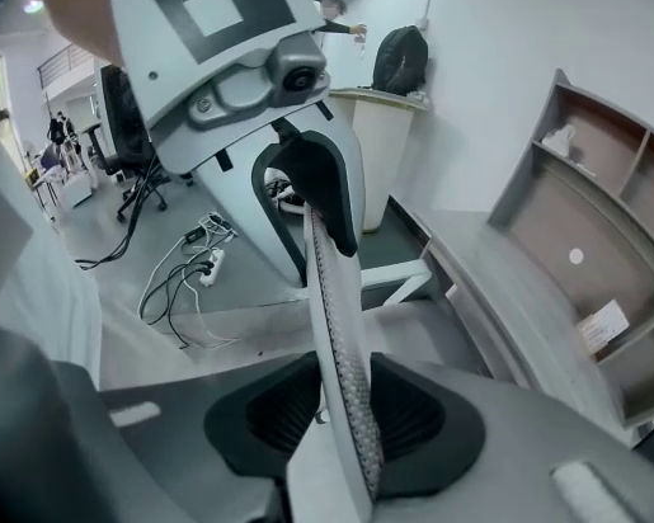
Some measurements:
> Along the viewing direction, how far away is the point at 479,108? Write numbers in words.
twenty-two inches
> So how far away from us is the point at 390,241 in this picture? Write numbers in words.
forty-five inches
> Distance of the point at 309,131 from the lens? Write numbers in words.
four inches
